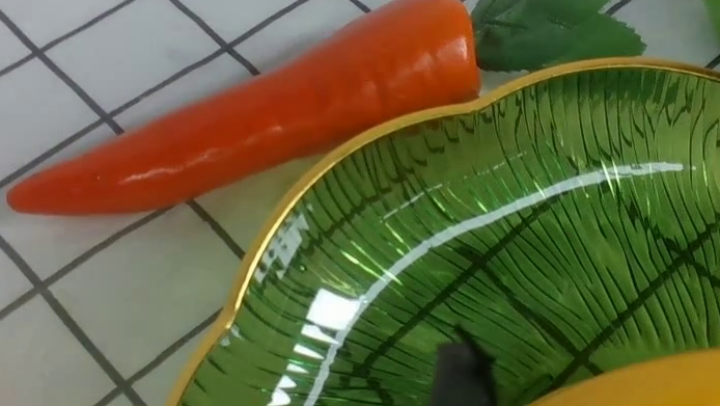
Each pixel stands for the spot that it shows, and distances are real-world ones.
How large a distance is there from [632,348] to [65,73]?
20.1cm

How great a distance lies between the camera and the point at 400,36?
267mm

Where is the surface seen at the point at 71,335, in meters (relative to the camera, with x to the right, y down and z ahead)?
(-0.079, 0.036, 0.262)

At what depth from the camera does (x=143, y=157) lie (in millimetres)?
259

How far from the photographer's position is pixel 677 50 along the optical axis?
31.5 cm

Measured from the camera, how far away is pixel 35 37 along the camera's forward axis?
1.072ft

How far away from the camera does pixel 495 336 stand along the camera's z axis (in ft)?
0.82

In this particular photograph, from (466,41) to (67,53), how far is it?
14.1 centimetres

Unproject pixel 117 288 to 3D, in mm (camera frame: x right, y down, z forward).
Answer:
(-69, 24, 269)

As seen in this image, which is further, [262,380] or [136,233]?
[136,233]

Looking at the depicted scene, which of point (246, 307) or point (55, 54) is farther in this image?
point (55, 54)

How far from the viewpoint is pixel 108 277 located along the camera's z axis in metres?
0.27

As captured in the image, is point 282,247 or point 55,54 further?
point 55,54

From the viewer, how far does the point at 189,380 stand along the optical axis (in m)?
0.21

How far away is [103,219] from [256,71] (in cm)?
7.2

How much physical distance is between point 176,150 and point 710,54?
181mm

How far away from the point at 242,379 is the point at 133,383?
43 mm

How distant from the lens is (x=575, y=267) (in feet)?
0.85

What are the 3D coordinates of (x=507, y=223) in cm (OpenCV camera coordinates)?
(4.1, 0.6, 26.1)

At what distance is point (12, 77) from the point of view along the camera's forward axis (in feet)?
1.03

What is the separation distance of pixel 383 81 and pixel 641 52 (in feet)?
0.27
